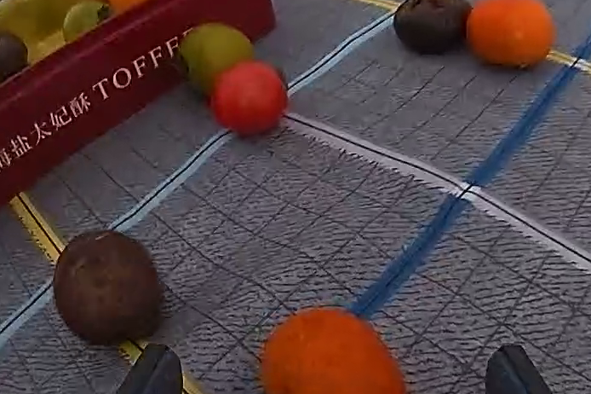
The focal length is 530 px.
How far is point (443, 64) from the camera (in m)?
0.237
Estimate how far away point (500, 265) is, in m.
0.157
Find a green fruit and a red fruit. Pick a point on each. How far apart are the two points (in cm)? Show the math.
Green fruit: pixel (209, 49), depth ≈ 22.4 cm
Red fruit: pixel (248, 103), depth ≈ 20.4 cm
Gap in the image plane ≈ 3.7 cm
Depth gap = 22.4 − 20.4 = 2.0 cm
Distance = √(gap in the image plane² + depth gap²) = √(3.7² + 2.0²) = 4.2 cm
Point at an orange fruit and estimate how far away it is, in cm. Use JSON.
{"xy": [333, 384], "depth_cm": 10.4}
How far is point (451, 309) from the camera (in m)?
0.149
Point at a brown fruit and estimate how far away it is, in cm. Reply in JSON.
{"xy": [106, 284], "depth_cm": 14.4}
